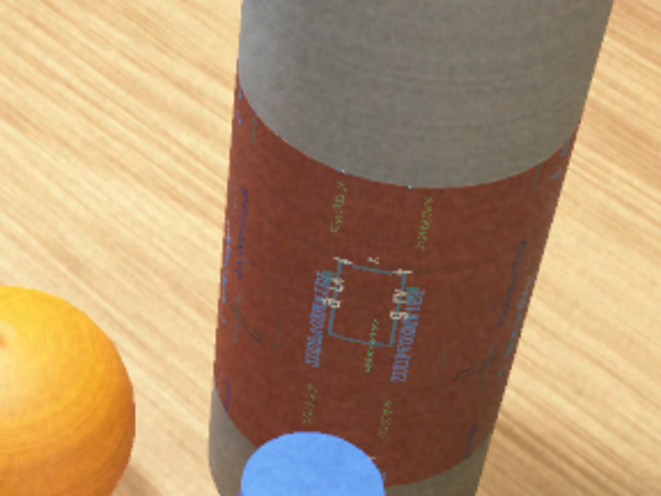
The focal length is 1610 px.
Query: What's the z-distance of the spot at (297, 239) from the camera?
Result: 0.404 m
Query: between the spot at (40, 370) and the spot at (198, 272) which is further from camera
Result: the spot at (198, 272)
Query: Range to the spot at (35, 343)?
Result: 0.444 m
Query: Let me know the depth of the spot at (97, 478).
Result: 0.449 m
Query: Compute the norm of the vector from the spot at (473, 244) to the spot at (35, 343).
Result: 0.128 m
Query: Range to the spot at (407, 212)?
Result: 0.386 m
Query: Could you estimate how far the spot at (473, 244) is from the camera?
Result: 0.398 m
